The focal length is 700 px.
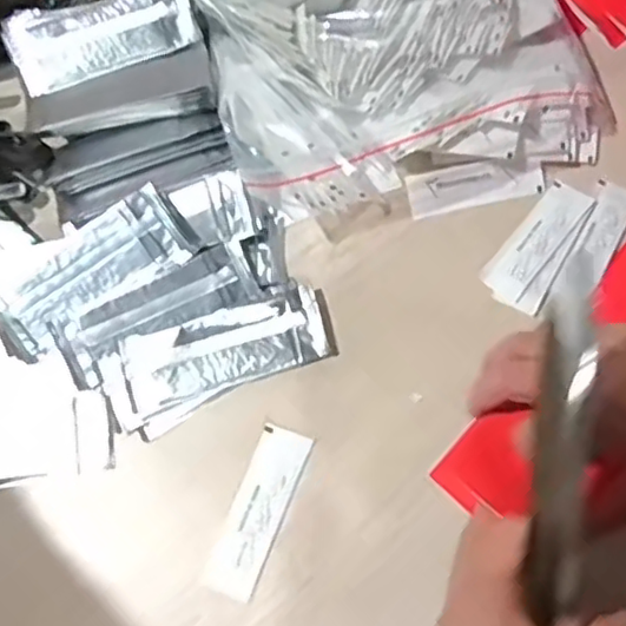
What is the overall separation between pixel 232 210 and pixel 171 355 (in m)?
0.099

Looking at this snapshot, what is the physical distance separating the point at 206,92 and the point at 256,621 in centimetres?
32.5

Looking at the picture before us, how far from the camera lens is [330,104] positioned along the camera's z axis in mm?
458

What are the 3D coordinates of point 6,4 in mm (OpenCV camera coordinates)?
(-235, -239, 554)

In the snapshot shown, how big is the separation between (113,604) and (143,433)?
0.093 meters

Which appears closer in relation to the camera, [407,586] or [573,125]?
[407,586]

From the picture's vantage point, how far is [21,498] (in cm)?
43.5

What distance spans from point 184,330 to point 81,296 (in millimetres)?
67

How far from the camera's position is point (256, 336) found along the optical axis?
0.442 metres

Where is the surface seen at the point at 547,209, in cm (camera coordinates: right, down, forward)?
(15.7, -7.0, 45.3)

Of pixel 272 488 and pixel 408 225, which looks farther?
pixel 408 225

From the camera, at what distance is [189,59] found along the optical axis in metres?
0.487

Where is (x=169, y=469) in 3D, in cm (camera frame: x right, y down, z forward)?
(-8.3, 9.1, 43.1)

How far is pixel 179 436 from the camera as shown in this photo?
1.431ft

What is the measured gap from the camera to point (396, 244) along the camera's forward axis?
464 mm

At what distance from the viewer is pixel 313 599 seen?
0.396 metres

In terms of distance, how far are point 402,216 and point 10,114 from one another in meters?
0.297

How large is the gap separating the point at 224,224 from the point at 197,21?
0.148 meters

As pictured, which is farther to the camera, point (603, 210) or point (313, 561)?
point (603, 210)

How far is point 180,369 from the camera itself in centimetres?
44.6

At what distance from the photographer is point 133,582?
0.415 meters
